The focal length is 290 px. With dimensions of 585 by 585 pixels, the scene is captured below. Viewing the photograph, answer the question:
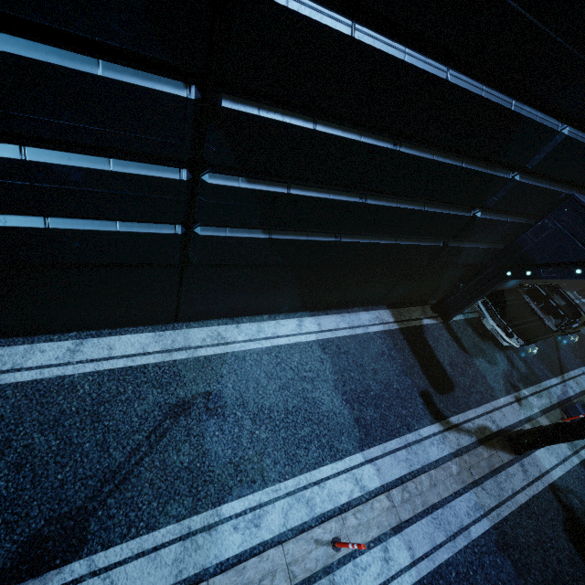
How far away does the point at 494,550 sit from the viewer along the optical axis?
20.5 ft

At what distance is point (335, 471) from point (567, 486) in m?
7.05

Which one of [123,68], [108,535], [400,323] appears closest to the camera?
[123,68]

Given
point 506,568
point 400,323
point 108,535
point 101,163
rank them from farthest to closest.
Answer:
point 400,323
point 506,568
point 108,535
point 101,163

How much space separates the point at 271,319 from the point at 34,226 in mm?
5146

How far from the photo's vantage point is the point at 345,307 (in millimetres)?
8883

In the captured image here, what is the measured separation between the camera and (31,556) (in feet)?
13.1

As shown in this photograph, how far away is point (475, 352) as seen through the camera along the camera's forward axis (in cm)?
998

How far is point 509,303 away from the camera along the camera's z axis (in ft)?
31.4

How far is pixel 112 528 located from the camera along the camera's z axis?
14.5 ft

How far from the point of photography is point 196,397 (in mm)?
5949

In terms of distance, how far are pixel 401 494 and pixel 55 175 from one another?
26.3 feet

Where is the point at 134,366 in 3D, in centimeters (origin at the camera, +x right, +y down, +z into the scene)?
(-316, 149, 587)

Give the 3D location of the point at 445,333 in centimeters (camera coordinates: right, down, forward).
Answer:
(524, 139, 1002)

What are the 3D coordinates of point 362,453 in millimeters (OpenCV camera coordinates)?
(1548, 3572, 6477)

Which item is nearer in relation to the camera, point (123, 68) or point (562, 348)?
point (123, 68)

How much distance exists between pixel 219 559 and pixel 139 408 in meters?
2.82

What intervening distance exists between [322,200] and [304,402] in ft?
14.7

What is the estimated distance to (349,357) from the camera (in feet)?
26.0

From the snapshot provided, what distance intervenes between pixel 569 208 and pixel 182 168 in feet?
28.8

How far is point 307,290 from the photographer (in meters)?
7.32
